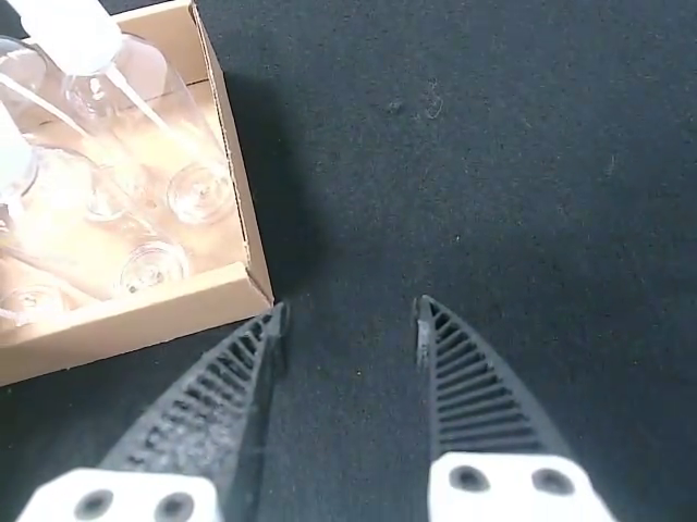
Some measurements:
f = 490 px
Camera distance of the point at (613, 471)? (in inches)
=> 7.7
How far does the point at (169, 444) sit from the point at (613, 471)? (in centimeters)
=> 18.3
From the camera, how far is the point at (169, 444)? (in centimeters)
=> 8.7
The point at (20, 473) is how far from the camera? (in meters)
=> 0.216
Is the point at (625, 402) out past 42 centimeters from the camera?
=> No.
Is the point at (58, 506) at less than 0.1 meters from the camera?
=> Yes.
